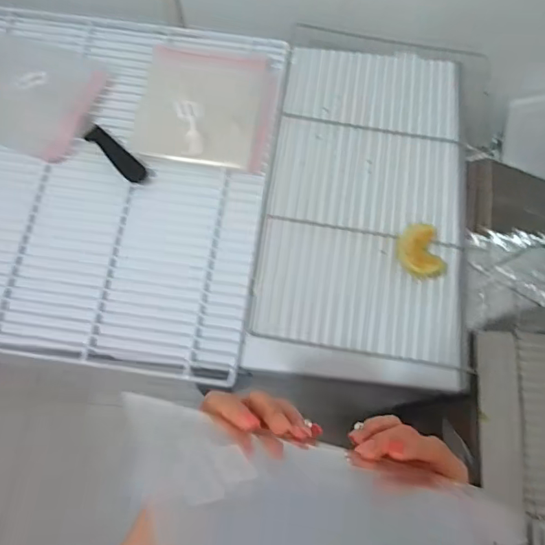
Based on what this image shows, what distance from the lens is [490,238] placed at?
3.818ft

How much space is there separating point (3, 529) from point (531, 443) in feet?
4.33

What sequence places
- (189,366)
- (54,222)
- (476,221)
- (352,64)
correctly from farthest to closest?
1. (476,221)
2. (352,64)
3. (54,222)
4. (189,366)

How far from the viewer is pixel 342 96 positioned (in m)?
0.76

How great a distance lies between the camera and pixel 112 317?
65.0cm

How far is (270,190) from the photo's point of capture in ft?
2.30

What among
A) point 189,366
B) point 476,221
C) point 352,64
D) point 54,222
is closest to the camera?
point 189,366

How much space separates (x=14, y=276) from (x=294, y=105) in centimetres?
47.0

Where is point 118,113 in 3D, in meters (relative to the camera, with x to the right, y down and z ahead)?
(-0.229, -0.238, 0.736)

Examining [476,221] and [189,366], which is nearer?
[189,366]

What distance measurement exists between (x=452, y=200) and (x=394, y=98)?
0.19m

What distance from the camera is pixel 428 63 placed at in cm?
78.5

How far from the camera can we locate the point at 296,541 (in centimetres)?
27.0

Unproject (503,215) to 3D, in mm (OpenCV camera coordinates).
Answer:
(555, -137, 1155)

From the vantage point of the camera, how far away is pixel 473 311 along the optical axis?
1172mm

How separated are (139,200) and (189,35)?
0.31m

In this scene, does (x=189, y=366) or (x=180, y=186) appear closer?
(x=189, y=366)

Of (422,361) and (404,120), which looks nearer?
(422,361)

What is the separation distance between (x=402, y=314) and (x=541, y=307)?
0.65 m

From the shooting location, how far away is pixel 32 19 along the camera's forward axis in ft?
2.62

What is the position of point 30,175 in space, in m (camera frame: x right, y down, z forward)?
(-0.348, -0.140, 0.709)

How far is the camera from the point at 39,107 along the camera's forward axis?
2.392 ft

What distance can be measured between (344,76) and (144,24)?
340 millimetres
